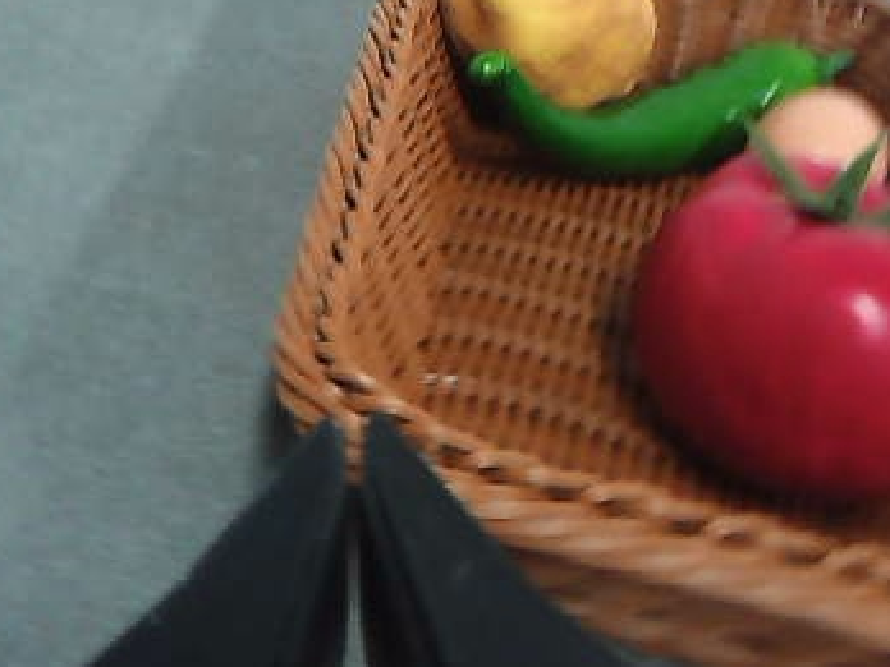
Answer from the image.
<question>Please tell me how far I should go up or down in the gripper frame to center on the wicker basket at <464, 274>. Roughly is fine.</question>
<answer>7 centimetres down</answer>
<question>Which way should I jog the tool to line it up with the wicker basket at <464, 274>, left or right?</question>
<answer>right</answer>
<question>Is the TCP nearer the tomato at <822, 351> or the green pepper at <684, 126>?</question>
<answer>the tomato</answer>
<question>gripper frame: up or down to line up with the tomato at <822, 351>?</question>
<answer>down</answer>
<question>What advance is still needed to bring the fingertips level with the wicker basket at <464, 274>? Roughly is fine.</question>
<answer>20 centimetres</answer>
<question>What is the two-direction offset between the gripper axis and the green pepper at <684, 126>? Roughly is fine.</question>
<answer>11 centimetres right; 5 centimetres down</answer>
